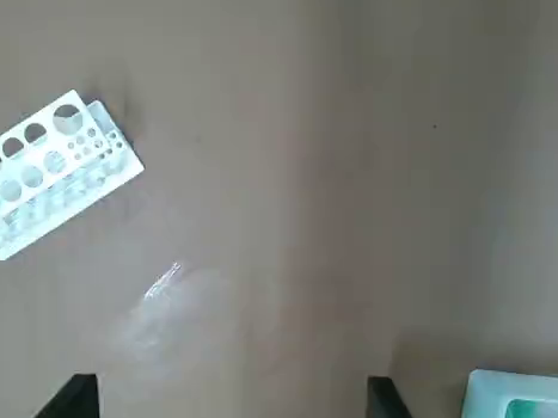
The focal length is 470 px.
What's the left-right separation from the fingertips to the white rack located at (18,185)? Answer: 0.251 m left
